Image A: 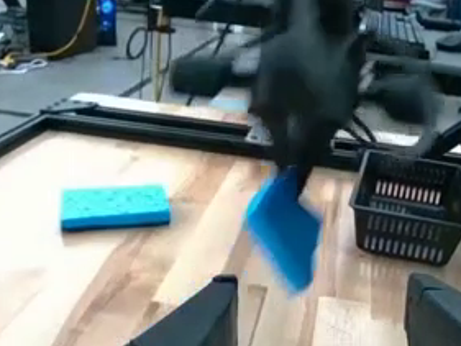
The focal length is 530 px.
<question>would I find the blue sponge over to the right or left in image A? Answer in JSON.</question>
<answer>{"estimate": "left"}</answer>
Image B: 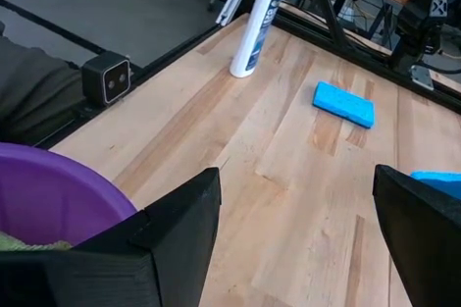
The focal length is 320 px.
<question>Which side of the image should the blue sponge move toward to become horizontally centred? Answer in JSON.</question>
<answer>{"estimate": "left"}</answer>
